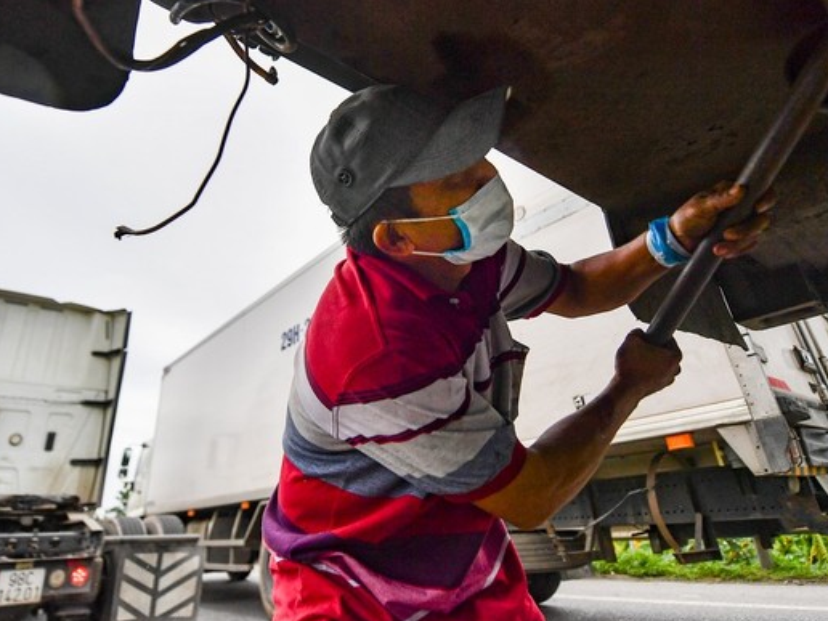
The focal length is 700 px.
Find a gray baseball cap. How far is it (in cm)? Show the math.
Location: (398, 143)
Edges: (312, 174), (509, 97)
Size in pixels = √((509 - 312)² + (174 - 97)²) = 212 px
Actual size ≈ 27.2 cm
Depth = focal length · actual size / size in pixels = 700 · 27.2 / 212 = 89.8 cm
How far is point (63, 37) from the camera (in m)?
0.695
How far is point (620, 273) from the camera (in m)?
1.111
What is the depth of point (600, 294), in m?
1.137
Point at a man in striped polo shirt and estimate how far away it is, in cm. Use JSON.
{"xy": [442, 400], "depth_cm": 82.7}
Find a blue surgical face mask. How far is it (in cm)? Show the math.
Location: (478, 223)
Edges: (413, 254), (511, 198)
Size in pixels = √((511 - 413)² + (254 - 198)²) = 113 px
Actual size ≈ 15.6 cm
Depth = focal length · actual size / size in pixels = 700 · 15.6 / 113 = 96.6 cm
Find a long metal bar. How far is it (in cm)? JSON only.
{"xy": [754, 186], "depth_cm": 91.9}
